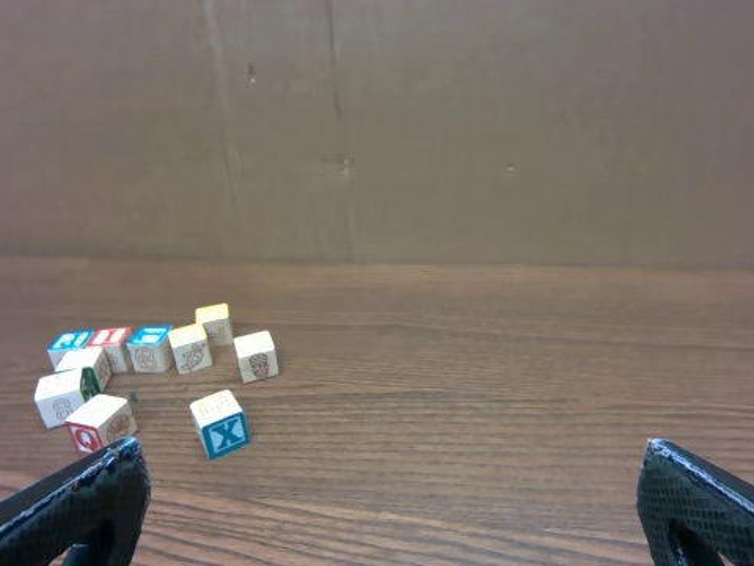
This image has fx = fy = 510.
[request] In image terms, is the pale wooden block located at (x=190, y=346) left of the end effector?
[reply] Yes.
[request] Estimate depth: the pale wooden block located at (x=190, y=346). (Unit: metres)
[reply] 0.443
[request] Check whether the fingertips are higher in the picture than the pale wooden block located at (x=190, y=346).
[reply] No.
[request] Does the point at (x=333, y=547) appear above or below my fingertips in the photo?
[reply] Below.
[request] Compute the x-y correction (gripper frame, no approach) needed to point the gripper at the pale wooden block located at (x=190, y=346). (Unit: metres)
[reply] 0.176 left and 0.165 down
